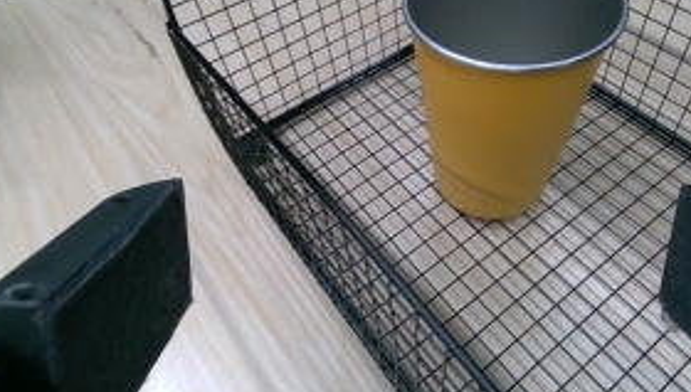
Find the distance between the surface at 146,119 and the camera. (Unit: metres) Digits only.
0.369
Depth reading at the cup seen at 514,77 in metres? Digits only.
0.180
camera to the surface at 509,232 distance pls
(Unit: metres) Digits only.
0.276
